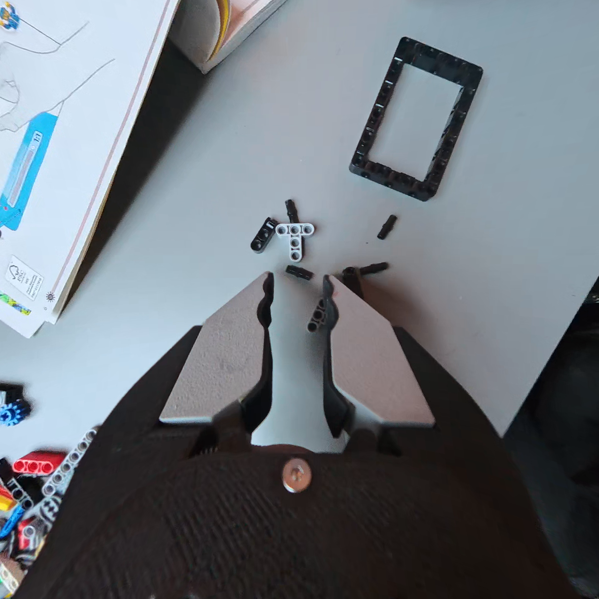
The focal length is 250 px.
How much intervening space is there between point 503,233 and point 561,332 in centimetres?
7.4

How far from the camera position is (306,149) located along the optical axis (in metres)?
0.162

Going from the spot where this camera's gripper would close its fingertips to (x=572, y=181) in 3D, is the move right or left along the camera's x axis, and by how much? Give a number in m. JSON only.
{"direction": "right", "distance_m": 0.178}

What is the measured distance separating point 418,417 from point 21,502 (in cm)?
23.0

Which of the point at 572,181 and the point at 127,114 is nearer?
the point at 127,114

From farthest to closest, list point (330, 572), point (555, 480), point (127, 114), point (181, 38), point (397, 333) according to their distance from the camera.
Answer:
point (555, 480) > point (181, 38) > point (127, 114) > point (397, 333) > point (330, 572)

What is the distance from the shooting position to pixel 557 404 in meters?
0.221

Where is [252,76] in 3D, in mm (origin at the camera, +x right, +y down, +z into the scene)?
(-30, -144, 162)

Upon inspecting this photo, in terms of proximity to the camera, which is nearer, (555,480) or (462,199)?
(462,199)

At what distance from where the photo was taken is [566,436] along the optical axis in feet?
0.715

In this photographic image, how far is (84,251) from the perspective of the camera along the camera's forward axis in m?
0.147

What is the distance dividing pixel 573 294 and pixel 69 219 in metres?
0.312

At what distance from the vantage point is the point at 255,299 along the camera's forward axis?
4.23 inches

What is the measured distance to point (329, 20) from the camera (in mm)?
163

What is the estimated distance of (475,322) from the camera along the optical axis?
0.161 m

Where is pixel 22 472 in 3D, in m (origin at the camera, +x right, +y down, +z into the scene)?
(-0.166, 0.104, 0.150)

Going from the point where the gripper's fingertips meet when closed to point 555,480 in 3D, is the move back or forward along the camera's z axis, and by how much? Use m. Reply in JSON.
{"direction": "forward", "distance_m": 0.076}

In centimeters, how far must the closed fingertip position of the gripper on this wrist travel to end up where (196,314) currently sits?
7.0

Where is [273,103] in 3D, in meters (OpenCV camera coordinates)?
(-0.017, -0.126, 0.162)

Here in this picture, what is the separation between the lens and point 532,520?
47mm

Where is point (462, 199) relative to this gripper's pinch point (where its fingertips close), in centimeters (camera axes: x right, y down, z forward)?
(10.6, -5.0, 1.0)

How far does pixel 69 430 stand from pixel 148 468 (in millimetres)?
157

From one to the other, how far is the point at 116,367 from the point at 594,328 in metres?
0.361

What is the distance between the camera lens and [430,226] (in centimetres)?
16.2

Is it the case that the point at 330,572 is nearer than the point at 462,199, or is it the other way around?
the point at 330,572

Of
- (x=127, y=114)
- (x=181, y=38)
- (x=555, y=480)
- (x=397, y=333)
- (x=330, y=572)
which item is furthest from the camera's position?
(x=555, y=480)

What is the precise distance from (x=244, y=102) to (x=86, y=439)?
0.231m
